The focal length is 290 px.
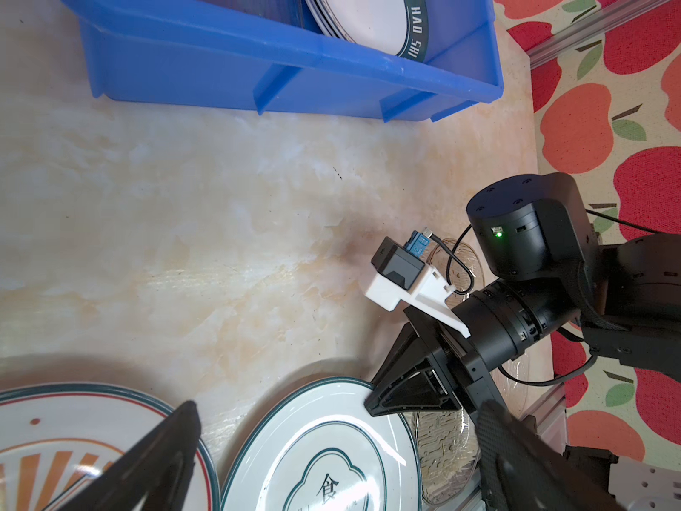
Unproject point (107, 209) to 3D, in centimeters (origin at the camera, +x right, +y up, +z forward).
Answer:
(-13.9, 2.6, 17.0)

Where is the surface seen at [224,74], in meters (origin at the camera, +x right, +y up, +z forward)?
(-0.069, 0.100, 0.167)

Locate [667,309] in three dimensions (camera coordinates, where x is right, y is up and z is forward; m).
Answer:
(0.201, -0.031, 0.176)

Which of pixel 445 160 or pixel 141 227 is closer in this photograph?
pixel 141 227

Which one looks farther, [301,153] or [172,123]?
[301,153]

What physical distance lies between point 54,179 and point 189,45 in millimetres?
110

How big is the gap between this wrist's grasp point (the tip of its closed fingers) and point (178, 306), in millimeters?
145

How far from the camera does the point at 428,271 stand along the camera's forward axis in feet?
0.707

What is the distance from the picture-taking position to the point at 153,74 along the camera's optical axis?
15.3 cm

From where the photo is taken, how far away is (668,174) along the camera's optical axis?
0.544 meters

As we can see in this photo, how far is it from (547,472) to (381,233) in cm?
26.1

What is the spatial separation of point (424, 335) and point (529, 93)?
26.64 inches

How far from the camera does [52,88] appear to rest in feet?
0.517

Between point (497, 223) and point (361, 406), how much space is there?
0.622ft

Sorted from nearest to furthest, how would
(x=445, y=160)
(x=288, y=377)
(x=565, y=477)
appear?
(x=565, y=477)
(x=288, y=377)
(x=445, y=160)

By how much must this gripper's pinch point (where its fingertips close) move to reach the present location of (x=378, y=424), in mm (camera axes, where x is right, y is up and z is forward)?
(38, -104, 186)

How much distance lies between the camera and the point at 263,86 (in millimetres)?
191

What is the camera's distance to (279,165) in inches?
9.55

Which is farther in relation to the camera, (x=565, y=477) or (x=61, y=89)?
(x=61, y=89)

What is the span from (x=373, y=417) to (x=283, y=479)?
3.62 inches

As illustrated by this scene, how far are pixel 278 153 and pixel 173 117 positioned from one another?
0.259 ft

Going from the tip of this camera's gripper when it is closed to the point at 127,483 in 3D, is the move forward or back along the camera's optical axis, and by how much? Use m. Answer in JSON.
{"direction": "back", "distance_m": 0.031}

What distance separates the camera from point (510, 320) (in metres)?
0.229

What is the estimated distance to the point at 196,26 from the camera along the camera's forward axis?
0.114 meters

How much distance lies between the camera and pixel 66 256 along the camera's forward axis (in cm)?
15.8

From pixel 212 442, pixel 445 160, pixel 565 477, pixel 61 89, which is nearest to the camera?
pixel 565 477

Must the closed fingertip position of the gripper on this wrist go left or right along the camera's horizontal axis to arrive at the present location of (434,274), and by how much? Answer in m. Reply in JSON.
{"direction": "right", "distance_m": 0.074}
